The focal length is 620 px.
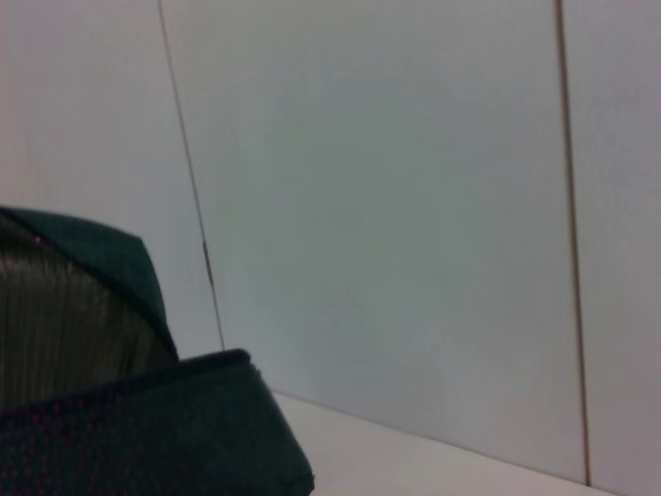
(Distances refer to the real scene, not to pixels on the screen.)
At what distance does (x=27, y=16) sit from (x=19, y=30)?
0.03 m

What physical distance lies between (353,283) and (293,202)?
0.263 ft

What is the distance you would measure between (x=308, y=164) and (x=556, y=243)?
0.630ft

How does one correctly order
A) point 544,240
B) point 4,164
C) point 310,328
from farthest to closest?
point 4,164, point 310,328, point 544,240

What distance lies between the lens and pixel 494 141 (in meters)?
0.37

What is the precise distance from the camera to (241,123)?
504 mm

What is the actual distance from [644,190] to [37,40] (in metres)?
0.63

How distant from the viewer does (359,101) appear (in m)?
0.42

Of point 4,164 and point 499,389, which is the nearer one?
point 499,389

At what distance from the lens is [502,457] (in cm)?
42.4

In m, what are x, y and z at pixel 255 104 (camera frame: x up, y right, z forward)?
(0.113, -0.064, 0.488)

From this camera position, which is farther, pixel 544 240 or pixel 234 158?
pixel 234 158

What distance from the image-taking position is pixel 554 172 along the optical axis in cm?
34.8

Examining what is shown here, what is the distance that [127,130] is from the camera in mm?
611

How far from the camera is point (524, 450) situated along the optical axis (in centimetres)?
41.0

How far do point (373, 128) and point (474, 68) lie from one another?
0.08 m

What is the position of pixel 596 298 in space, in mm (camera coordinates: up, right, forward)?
(-27, 144, 351)

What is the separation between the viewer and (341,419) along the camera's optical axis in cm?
52.1

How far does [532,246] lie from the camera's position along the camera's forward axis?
36.8 centimetres

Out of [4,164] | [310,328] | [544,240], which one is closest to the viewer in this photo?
[544,240]

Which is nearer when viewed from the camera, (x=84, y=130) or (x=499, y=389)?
(x=499, y=389)

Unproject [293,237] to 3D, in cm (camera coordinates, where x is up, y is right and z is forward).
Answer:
(1.0, -3.5, 49.8)

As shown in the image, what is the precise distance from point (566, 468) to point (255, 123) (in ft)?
1.08
